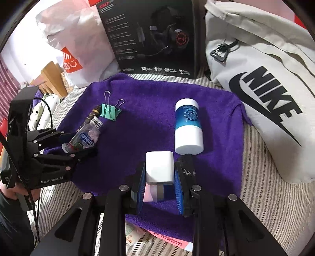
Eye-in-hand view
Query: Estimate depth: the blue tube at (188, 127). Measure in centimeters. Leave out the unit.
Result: 14.3
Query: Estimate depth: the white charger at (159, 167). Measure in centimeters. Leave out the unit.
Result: 9.9
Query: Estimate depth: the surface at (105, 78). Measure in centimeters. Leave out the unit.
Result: 30.8
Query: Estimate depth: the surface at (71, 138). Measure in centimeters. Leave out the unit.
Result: 17.6
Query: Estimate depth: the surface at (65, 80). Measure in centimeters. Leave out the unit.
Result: 55.5
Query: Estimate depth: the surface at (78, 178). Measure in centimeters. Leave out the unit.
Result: 16.4
